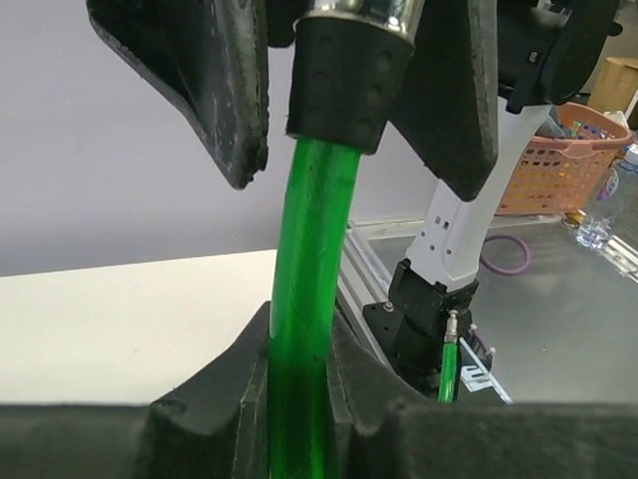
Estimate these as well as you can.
Depth to the spot at 69,187, please. Answer: 67.0 cm
Determine whether the spot at 531,235 is located at a distance greater than 200 cm from the camera. True or false? Answer: false
is the spot at 22,162 behind the spot at 389,447 depth-wise
True or false? Answer: true
